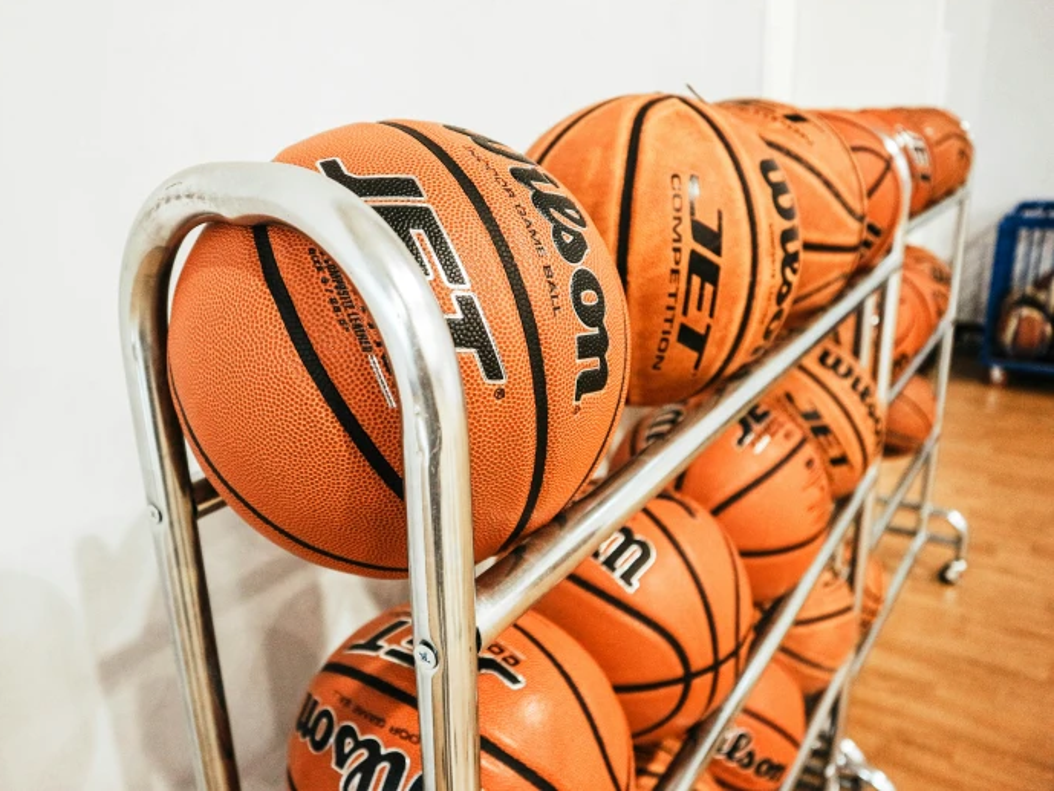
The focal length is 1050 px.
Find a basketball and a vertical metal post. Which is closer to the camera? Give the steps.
Basketball: at (334, 369), depth ≈ 51.9 cm
Vertical metal post: at (944, 366), depth ≈ 219.0 cm
Depths: 51.9 < 219.0
Closer: basketball
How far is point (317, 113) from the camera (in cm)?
93.0
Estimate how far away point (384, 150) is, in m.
0.56
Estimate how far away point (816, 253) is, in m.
1.00
